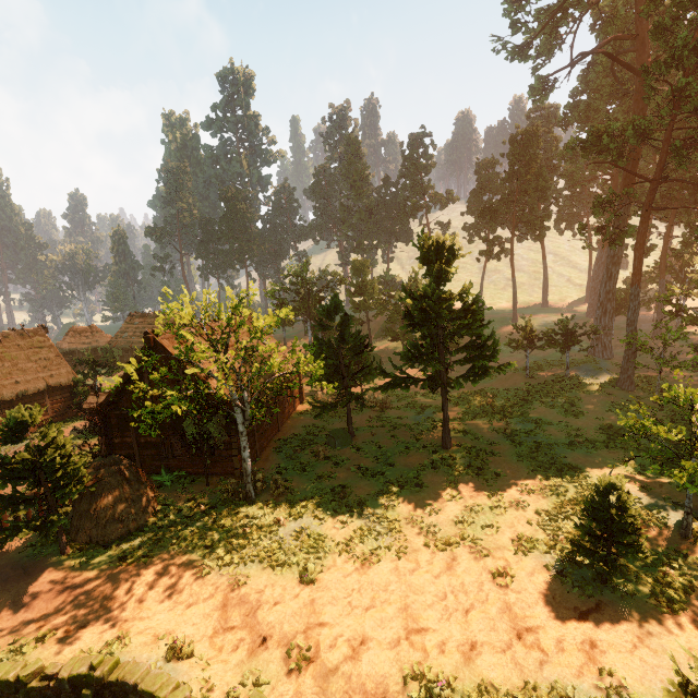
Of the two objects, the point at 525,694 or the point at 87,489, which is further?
the point at 87,489

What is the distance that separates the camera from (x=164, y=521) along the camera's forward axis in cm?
1577

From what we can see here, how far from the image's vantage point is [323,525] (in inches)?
582

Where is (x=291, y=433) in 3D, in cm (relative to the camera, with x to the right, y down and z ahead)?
(-395, 582, 2405)

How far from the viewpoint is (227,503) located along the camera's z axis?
16609mm

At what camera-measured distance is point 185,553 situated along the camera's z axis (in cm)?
1366

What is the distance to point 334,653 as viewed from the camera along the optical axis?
9.67 metres

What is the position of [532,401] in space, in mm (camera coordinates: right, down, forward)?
(12868, 3704, 24438)

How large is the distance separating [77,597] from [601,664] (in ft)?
52.8

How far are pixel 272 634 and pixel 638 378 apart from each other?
103ft

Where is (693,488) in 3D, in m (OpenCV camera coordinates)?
(9.87, 3.99, 10.01)

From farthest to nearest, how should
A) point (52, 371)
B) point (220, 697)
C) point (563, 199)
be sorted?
point (563, 199) → point (52, 371) → point (220, 697)

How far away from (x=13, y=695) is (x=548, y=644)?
1359 cm

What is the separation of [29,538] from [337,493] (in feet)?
43.3

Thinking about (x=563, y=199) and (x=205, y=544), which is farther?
(x=563, y=199)

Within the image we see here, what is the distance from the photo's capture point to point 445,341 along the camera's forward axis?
18.5 meters

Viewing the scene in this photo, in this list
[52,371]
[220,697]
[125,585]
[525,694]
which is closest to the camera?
[525,694]

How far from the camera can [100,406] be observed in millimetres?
18984

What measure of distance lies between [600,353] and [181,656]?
3719cm

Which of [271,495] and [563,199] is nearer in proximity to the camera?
[271,495]

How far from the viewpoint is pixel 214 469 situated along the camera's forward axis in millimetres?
19062

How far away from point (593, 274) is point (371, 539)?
4811 centimetres

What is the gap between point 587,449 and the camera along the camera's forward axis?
17.9 meters
